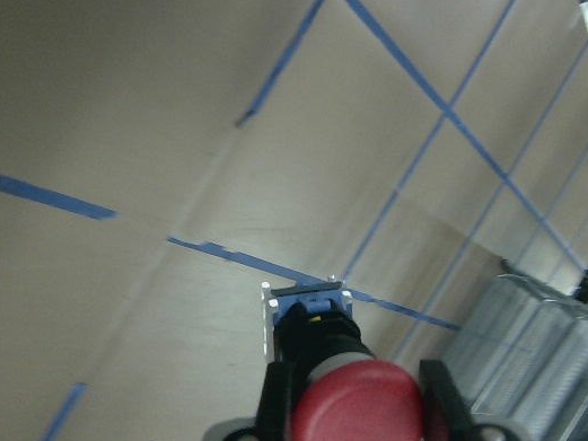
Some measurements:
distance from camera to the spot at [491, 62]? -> 26.7 in
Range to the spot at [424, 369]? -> 5.9 in
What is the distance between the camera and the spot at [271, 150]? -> 19.5 in
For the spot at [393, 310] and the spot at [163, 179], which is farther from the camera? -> the spot at [393, 310]
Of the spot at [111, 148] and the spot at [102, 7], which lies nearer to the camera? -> the spot at [102, 7]
